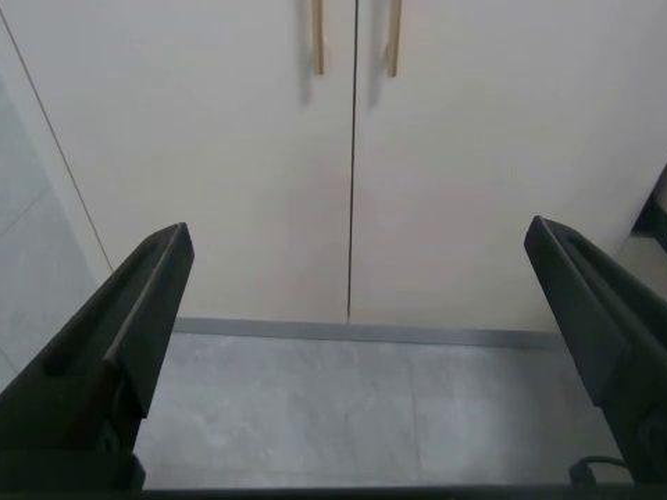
Need the closer of the spot at (288, 97) and the spot at (295, 307) to the camera. Format: JSON Answer: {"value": "spot at (288, 97)"}
Which is nearer to the camera, would you say: the spot at (527, 392) or the cabinet doors near (482, 139)? Format: JSON Answer: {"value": "cabinet doors near (482, 139)"}
Is the gap between the camera and the spot at (413, 222) smaller than 30 cm? Format: JSON Answer: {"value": false}
